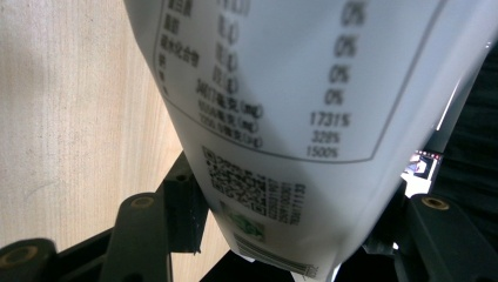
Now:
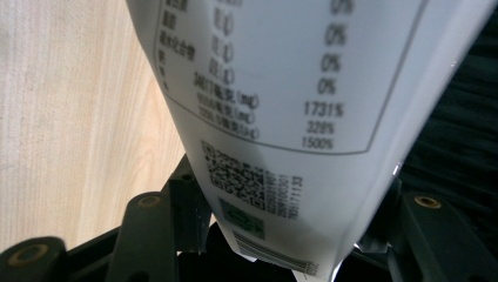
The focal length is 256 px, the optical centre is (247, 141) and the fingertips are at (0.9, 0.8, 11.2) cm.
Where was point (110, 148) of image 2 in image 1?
[141, 160]
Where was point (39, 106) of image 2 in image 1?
[73, 123]
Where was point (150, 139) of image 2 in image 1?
[178, 149]
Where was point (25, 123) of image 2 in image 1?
[61, 141]
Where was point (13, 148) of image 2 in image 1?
[53, 165]
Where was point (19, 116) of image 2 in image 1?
[56, 134]
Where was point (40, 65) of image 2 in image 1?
[71, 84]
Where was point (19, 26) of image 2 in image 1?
[51, 49]
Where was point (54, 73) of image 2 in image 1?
[84, 91]
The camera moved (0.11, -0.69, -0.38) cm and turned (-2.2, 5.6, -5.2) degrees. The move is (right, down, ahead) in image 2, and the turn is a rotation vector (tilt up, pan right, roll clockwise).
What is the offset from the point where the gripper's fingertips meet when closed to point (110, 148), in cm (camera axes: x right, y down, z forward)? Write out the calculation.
Match in image 1: (141, 160)
Lens distortion: small
With the camera's turn undone = (141, 160) rotated by (2.2, -5.6, 5.2) degrees = (110, 140)
Parallax in y = 140 − 148 = -8 px, too small to triangulate
Depth ≈ 21.2 cm
Right of the camera = (x − centre x) × depth ÷ focal length = (110 − 247) × 21.2 ÷ 256 = -11.3 cm
Down from the camera = (y − centre y) × depth ÷ focal length = (148 − 141) × 21.2 ÷ 256 = 0.6 cm
Offset = (right, down, depth) − fingertips = (-11.3, 0.6, 21.2) − (0.9, 0.8, 11.2) = (-12.2, -0.2, 10.0) cm
Would the fingertips close on that exact spot? no
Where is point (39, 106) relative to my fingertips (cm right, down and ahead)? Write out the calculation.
Match in image 1: (73, 123)
Lens distortion: small
With the camera's turn undone = (73, 123) rotated by (2.2, -5.6, 5.2) degrees = (36, 93)
Parallax in y = 93 − 106 = -13 px
Pixels from centre = 93 − 141 = -48 px
Depth = (focal length × move down − pixels from centre × move ahead) ÷ parallax = (256 × (-0.69) − (-48) × (-0.38)) ÷ (-13) = (-176.64 − 18.24) ÷ (-13) = -194.88 ÷ (-13) = 15.0 cm
Right of the camera ≈ -12.4 cm
Down from the camera ≈ -2.1 cm
Offset = (right, down, depth) − fingertips = (-12.4, -2.1, 15.0) − (0.9, 0.8, 11.2) = (-13.3, -2.9, 3.8) cm
Would the fingertips close on that exact spot? no
